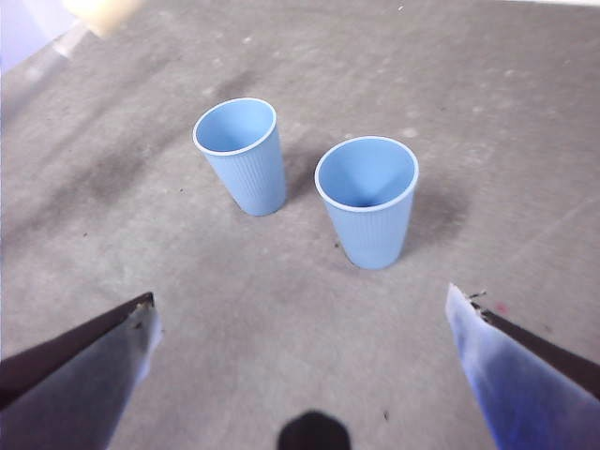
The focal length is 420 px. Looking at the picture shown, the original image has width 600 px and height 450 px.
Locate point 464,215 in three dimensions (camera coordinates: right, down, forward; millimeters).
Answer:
(156, -8, 420)

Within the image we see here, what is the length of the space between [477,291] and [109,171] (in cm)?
47.6

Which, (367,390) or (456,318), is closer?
(456,318)

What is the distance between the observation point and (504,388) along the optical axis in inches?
4.03

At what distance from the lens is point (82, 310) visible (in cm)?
43.6

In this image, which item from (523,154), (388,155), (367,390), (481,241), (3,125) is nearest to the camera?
(367,390)

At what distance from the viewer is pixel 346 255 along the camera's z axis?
1.374ft

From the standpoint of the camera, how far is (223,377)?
36.6 cm

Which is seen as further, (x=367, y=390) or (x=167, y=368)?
(x=167, y=368)

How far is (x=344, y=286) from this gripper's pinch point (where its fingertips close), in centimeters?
26.9

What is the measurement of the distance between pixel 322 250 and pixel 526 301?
187mm

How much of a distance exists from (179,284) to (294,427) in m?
0.186

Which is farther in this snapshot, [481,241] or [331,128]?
[331,128]

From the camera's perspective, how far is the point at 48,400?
0.080 m

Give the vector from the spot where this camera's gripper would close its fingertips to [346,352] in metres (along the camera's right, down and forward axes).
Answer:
(0.033, 0.084, 0.225)

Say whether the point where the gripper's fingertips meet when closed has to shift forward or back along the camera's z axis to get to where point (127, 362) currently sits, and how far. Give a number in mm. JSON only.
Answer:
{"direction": "back", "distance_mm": 27}

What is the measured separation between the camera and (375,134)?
51.5cm

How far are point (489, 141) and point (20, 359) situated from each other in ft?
1.582

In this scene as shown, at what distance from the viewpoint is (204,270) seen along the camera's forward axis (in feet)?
1.442

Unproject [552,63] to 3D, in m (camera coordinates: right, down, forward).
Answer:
(0.307, -0.201, 0.532)

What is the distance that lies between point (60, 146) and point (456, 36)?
594mm

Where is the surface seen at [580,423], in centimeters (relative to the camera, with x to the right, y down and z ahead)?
(5.1, 3.8, 7.9)

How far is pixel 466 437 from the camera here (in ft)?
1.001

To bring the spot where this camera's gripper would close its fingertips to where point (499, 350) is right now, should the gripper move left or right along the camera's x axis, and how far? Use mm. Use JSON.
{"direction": "right", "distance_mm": 47}

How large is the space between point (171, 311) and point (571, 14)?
2.136 feet

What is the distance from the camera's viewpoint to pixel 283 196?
1.547 feet

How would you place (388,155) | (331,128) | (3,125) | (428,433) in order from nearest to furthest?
(428,433)
(388,155)
(331,128)
(3,125)
